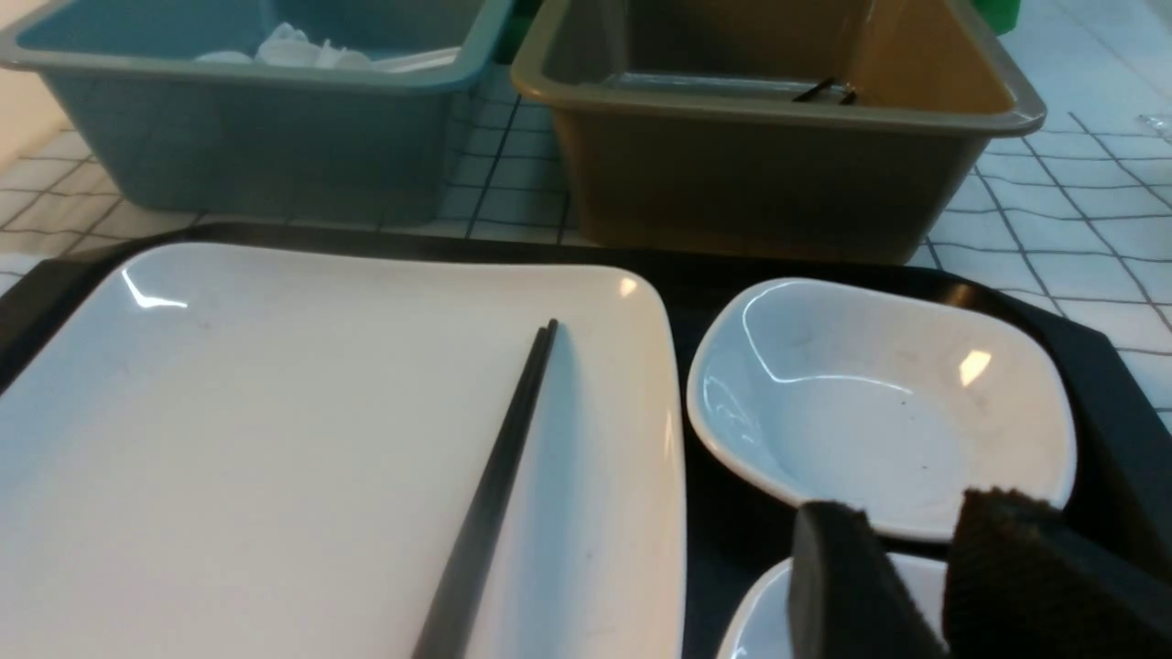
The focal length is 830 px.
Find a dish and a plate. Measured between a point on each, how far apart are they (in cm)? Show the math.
Dish: pixel (876, 401), depth ≈ 32.4 cm
Plate: pixel (258, 401), depth ≈ 32.0 cm
Difference across the image ≈ 23.9 cm
Depth difference = 32.4 - 32.0 = 0.4 cm
Total distance = √(difference across the image² + depth difference²) = √(23.9² + 0.4²) = 23.9 cm
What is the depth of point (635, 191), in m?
0.385
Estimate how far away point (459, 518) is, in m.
0.278
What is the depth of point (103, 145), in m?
0.400
